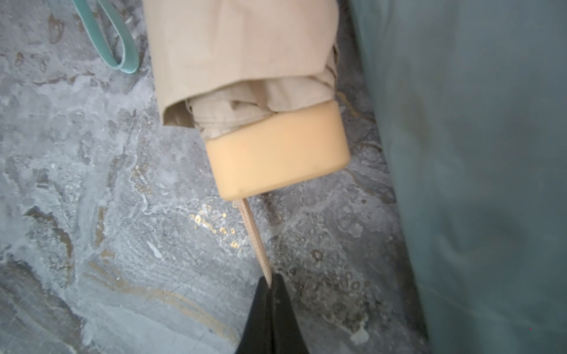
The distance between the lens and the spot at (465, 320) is 2 inches.
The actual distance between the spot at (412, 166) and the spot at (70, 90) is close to 7 inches.
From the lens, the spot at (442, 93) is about 2 inches away.
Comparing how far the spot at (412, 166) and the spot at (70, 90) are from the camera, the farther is the spot at (70, 90).
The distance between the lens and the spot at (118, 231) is 5 inches.
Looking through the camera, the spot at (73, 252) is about 5 inches away.
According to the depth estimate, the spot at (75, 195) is 5 inches from the camera.
